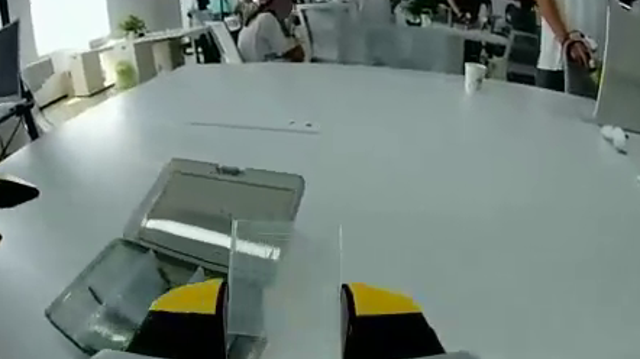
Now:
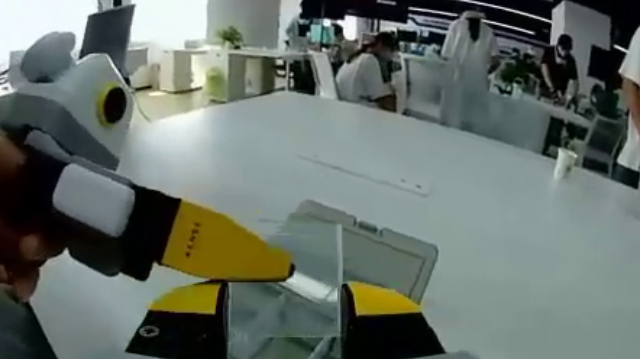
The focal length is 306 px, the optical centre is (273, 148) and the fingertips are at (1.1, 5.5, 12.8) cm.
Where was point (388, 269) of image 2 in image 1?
[255, 207]
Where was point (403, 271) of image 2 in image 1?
[271, 206]
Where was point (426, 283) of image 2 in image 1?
[295, 213]
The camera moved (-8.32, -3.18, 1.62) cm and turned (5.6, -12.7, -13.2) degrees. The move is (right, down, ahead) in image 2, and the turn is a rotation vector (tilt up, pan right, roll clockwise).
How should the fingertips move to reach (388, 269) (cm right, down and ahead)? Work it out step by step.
Same point in image 1: (255, 207)
Lens distortion: too large to triangulate
Estimated depth ≈ 26.6 cm
Right of the camera ≈ 11.2 cm
Down from the camera ≈ 11.8 cm
From the fingertips = (right, down, depth) - fingertips = (11.2, 11.8, 26.6) - (1.1, 5.5, 12.8) = (10.1, 6.3, 13.8) cm
Between the fingers? no
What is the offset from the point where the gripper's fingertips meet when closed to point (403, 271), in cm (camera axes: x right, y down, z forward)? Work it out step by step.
Same point in image 1: (271, 206)
Lens distortion: too large to triangulate
Estimated depth ≈ 26.0 cm
Right of the camera ≈ 12.5 cm
Down from the camera ≈ 11.9 cm
From the fingertips = (right, down, depth) - fingertips = (12.5, 11.9, 26.0) - (1.1, 5.5, 12.8) = (11.4, 6.4, 13.2) cm
Between the fingers? no
